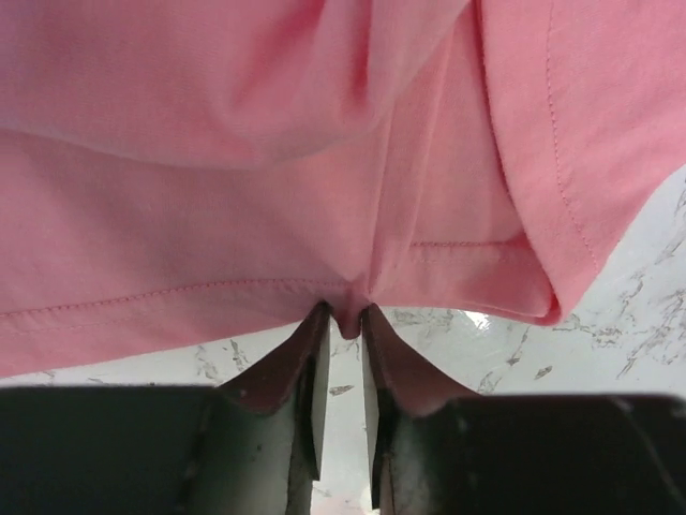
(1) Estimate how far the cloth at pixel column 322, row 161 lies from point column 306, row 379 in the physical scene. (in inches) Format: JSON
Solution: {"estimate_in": 2.1}
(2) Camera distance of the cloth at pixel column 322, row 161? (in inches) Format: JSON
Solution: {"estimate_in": 4.2}
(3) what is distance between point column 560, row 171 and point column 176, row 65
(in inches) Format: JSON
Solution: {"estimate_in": 4.0}
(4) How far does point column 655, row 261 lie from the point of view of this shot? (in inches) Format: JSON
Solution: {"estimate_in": 6.8}
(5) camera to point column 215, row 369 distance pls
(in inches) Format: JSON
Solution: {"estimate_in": 6.3}
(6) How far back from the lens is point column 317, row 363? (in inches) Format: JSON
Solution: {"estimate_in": 4.1}
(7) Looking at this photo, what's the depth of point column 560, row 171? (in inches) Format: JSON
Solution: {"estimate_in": 4.6}
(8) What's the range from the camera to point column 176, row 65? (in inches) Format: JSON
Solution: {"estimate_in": 3.3}
